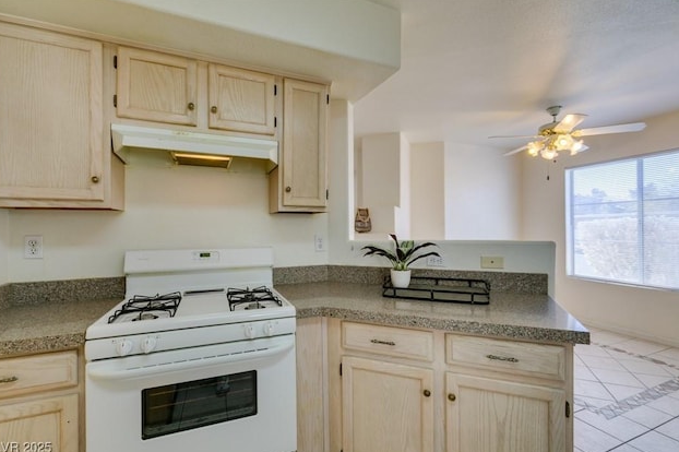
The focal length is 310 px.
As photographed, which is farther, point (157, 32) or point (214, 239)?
point (214, 239)

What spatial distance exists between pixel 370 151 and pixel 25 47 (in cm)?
356

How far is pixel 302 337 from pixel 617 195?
4.69m

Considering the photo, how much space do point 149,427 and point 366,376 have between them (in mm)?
929

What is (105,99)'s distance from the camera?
1.53 m

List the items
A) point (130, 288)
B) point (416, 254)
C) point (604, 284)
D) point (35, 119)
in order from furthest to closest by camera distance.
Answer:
1. point (604, 284)
2. point (416, 254)
3. point (130, 288)
4. point (35, 119)

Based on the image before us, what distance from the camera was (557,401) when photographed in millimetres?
1228

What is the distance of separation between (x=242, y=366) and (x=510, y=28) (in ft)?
7.97

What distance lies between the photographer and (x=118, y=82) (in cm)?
154

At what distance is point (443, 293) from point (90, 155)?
1934 mm

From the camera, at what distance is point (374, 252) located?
211 cm

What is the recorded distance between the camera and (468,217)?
4.97 m

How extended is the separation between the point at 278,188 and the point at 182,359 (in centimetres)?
102

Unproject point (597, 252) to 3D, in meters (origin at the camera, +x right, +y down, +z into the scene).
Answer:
(3.57, 0.37, 4.33)

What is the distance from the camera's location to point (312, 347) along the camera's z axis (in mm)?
1571

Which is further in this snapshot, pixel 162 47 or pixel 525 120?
pixel 525 120

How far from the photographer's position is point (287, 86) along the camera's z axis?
1.87 metres

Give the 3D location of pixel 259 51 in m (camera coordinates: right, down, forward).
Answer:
(-0.42, -0.91, 1.65)

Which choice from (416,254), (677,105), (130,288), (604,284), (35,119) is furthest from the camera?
(604,284)

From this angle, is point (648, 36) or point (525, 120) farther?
point (525, 120)

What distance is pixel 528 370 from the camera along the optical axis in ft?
4.13

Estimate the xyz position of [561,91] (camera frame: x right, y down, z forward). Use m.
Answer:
(2.08, -1.26, 2.94)

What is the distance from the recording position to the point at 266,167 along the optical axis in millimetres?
2044
